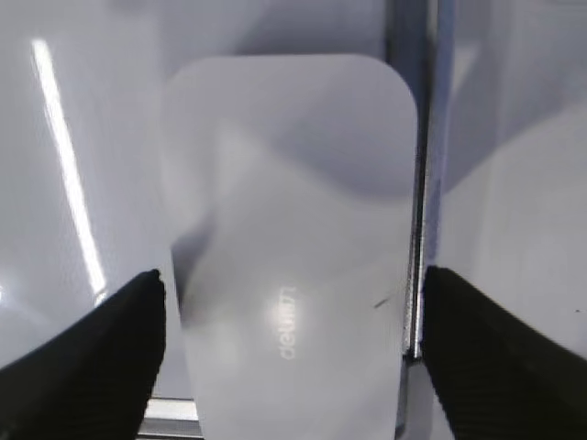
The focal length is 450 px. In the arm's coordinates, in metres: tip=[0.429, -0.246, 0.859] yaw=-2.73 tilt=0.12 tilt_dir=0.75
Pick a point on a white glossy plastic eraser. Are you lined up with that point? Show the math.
White glossy plastic eraser: at (289, 247)
Going straight down, the gripper lands at: (291, 297)
Offset right in the image ≈ 0.000 m
Offset up in the image ≈ 0.017 m
Image right, in the arm's axes = (cos(yaw), sin(yaw)) = (cos(-2.73), sin(-2.73)) = (-0.916, -0.400)
Image up, in the arm's axes = (-sin(yaw), cos(yaw)) = (0.400, -0.916)
Move = offset right · image right + offset up · image up = 0.000 · (-0.916, -0.400) + 0.017 · (0.400, -0.916) = (0.007, -0.016) m
New position = tip + move = (0.429, -0.246) + (0.007, -0.016) = (0.436, -0.262) m
Distance to move = √(0.007² + (-0.016)²) = 0.017 m
Lined up (within 0.02 m)? 0.017 < 0.02, so yes
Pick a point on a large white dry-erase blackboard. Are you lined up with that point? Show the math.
Large white dry-erase blackboard: at (423, 182)
Going straight down, the gripper lands at: (291, 297)
Offset right in the image ≈ 0.037 m
Offset up in the image ≈ 0.024 m
Image right, in the arm's axes = (cos(yaw), sin(yaw)) = (cos(-2.73), sin(-2.73)) = (-0.916, -0.400)
Image up, in the arm's axes = (-sin(yaw), cos(yaw)) = (0.400, -0.916)
Move = offset right · image right + offset up · image up = 0.037 · (-0.916, -0.400) + 0.024 · (0.400, -0.916) = (-0.024, -0.037) m
New position = tip + move = (0.429, -0.246) + (-0.024, -0.037) = (0.405, -0.283) m
Distance to move = √((-0.024)² + (-0.037)²) = 0.044 m
Lined up (within 0.02 m)? 0.044 ≥ 0.02, so no
